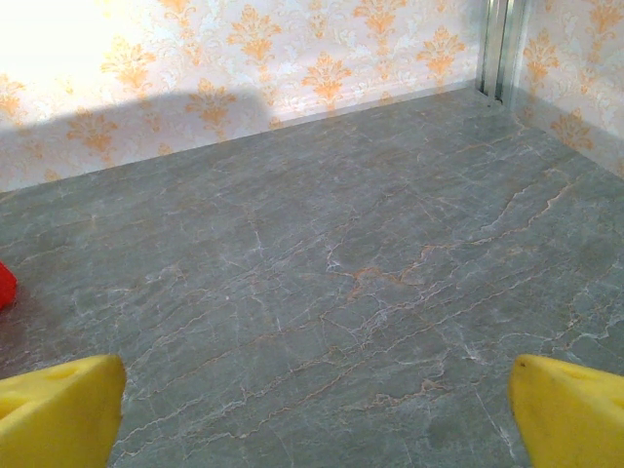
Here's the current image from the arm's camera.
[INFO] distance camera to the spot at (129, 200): 37.2 centimeters
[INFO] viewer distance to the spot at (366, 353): 20.0 centimeters
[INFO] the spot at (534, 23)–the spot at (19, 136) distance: 59.2 centimeters
